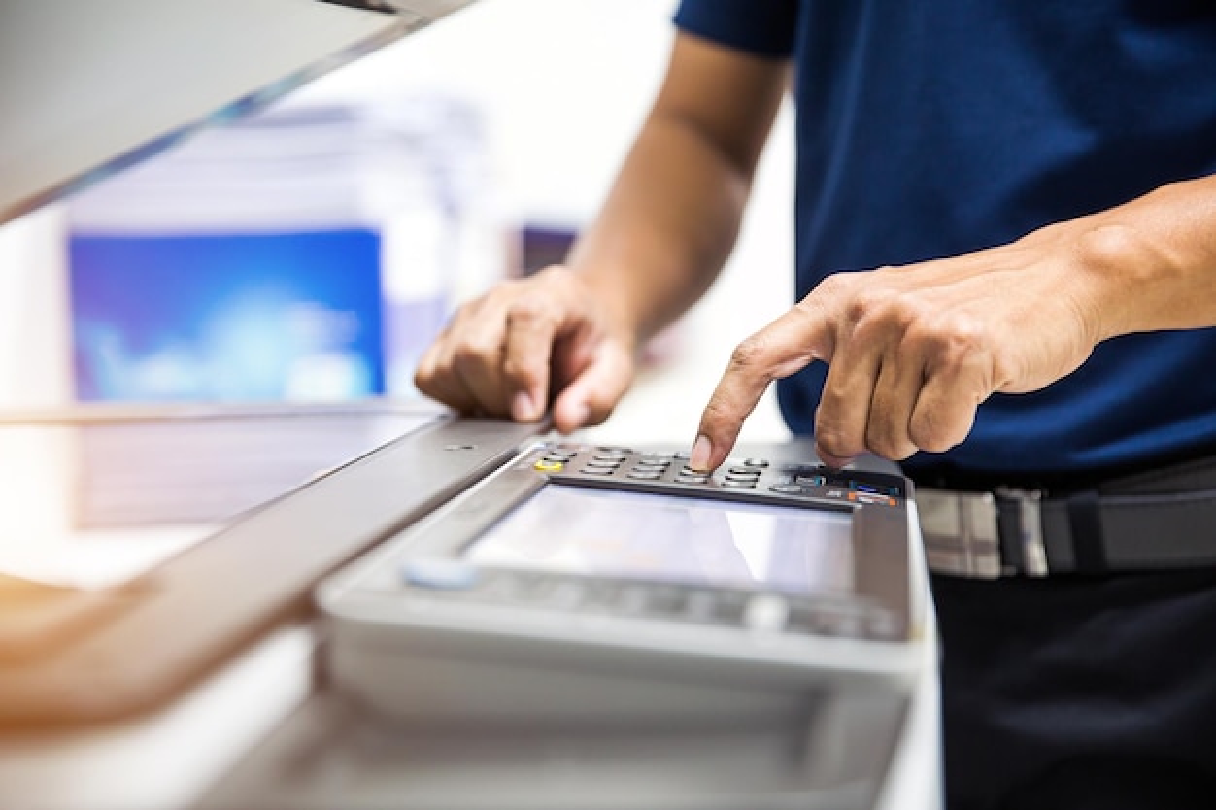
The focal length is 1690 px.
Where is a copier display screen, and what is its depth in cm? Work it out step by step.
Position in the image: (675, 540)
Edges: (480, 537), (849, 552)
Size in pixels = √((849 − 480)² + (552 − 537)²) = 369 px
Physical size ≈ 13.2 cm
Distance = focal length × physical size / size in pixels = 1690 × 13.2 / 369 = 60.5 cm
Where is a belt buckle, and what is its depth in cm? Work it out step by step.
Position in the image: (981, 533)
Edges: (921, 523), (1044, 542)
Size in pixels = √((1044 − 921)² + (542 − 523)²) = 124 px
Physical size ≈ 5.8 cm
Distance = focal length × physical size / size in pixels = 1690 × 5.8 / 124 = 79.0 cm
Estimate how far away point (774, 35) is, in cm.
95.8
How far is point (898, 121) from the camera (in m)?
0.83
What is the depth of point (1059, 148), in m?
0.78
